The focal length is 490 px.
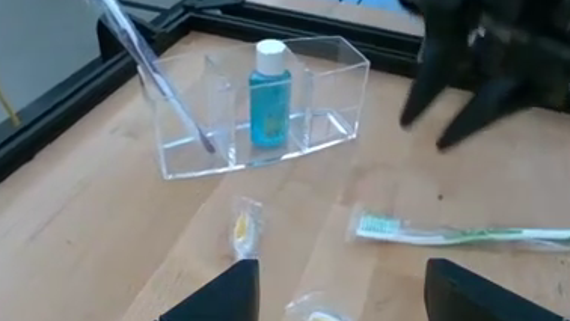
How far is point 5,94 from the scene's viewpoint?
2096 millimetres

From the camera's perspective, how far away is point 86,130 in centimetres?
45.2

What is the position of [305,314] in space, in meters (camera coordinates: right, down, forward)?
(0.013, 0.099, 0.310)

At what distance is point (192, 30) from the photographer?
62.1 centimetres

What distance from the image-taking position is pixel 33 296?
311mm

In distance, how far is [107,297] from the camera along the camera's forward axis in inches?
12.31

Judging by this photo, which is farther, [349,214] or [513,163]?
[513,163]

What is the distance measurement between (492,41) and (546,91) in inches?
1.69

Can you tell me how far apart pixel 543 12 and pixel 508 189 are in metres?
0.186

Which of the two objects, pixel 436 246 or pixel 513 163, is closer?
pixel 436 246

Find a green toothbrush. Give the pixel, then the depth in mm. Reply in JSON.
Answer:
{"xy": [477, 232], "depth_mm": 368}

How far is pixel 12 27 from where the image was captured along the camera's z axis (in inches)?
101.88

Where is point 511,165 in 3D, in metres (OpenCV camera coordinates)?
(0.208, 0.004, 0.442)

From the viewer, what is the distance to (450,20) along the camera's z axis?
294 millimetres

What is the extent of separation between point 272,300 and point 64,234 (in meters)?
0.160

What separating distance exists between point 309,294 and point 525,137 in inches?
11.48

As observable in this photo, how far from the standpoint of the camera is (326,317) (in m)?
0.294

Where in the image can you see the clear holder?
(330, 107)
